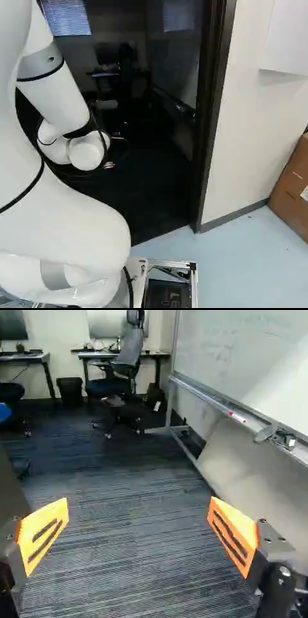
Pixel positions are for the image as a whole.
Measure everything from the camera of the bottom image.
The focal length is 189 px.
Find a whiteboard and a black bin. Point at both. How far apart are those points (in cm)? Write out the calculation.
Whiteboard: pixel (285, 349), depth ≈ 74.3 cm
Black bin: pixel (70, 390), depth ≈ 289.0 cm
Difference in the image plane ≈ 170.0 cm
Depth difference = 289.0 - 74.3 = 214.7 cm
Total distance = sqrt(difference in the image plane^2 + depth difference^2) = sqrt(170.0^2 + 214.7^2) = 273.9 cm
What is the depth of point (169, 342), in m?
2.62
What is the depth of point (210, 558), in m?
1.06
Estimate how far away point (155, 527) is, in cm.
122.7
